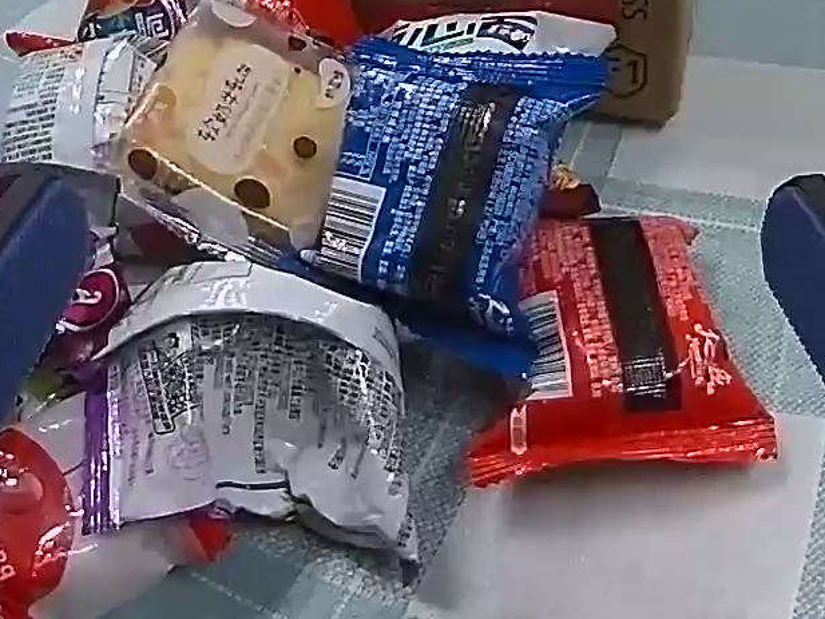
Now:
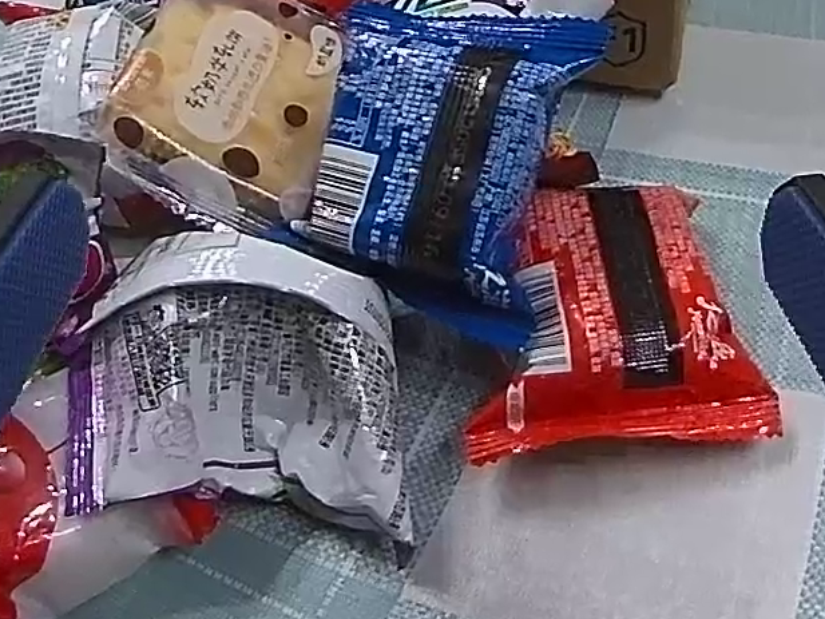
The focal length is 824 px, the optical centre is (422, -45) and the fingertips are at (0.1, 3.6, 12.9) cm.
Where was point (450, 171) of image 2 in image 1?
[455, 204]
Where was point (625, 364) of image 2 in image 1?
[624, 389]
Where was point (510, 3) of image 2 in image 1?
[514, 38]
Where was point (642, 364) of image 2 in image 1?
[641, 389]
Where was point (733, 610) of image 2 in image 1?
out of view
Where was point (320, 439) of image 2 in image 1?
[329, 461]
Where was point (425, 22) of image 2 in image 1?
[432, 57]
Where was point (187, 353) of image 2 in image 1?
[201, 379]
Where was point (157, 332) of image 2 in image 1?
[171, 358]
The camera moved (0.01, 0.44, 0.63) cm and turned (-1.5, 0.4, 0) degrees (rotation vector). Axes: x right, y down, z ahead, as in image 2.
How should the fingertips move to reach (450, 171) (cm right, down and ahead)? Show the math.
Same point in image 1: (455, 204)
Lens distortion: too large to triangulate
Depth by eye ~ 17.7 cm
Right of the camera ~ 0.6 cm
Down from the camera ~ 4.8 cm
From the fingertips = (right, down, depth) - fingertips = (0.6, 4.8, 17.7) - (0.1, 3.6, 12.9) = (0.5, 1.2, 4.8) cm
Between the fingers? no
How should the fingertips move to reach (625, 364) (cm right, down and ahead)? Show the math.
Same point in image 1: (624, 389)
Lens distortion: too large to triangulate
Depth by eye ~ 15.9 cm
Right of the camera ~ 4.4 cm
Down from the camera ~ 8.9 cm
From the fingertips = (right, down, depth) - fingertips = (4.4, 8.9, 15.9) - (0.1, 3.6, 12.9) = (4.3, 5.3, 3.0) cm
Between the fingers? no
